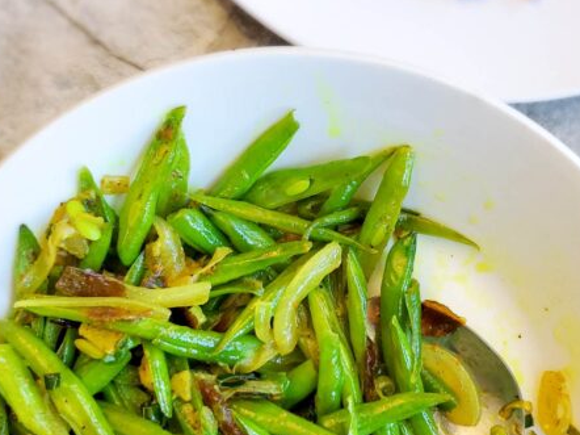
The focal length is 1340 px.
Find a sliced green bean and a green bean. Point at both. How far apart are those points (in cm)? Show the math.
Sliced green bean: pixel (76, 409), depth ~ 38.1 cm
Green bean: pixel (167, 335), depth ~ 38.5 cm
Offset across the image ~ 3.3 cm
Depth offset = 38.5 - 38.1 = 0.4 cm
Total distance = sqrt(offset across the image**2 + depth offset**2) = sqrt(3.3**2 + 0.4**2) = 3.3 cm
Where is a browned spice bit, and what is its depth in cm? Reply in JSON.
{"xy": [231, 427], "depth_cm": 39.0}
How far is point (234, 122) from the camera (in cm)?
40.5
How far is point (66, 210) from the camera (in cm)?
39.1
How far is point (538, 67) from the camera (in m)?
0.456
